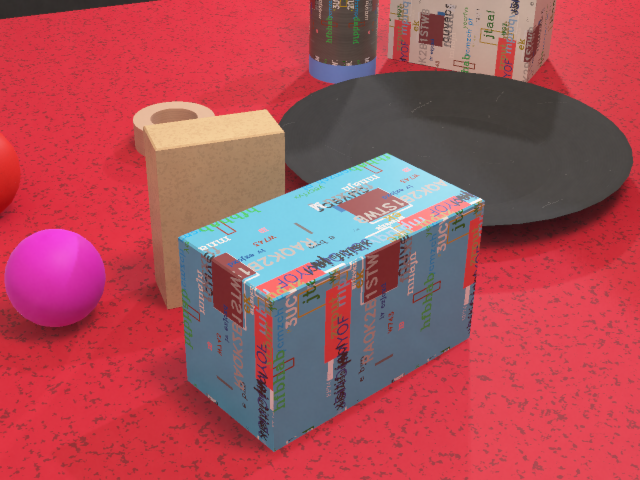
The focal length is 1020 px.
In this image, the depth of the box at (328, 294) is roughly 0.423 m.
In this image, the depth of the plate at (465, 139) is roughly 0.704 m.
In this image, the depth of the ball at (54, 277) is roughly 0.489 m.
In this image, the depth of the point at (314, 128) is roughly 0.695 m.
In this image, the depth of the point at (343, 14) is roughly 0.767 m.
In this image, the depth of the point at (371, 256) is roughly 0.432 m.
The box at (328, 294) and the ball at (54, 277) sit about 0.146 m from each other.
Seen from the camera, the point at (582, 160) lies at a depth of 0.665 m.
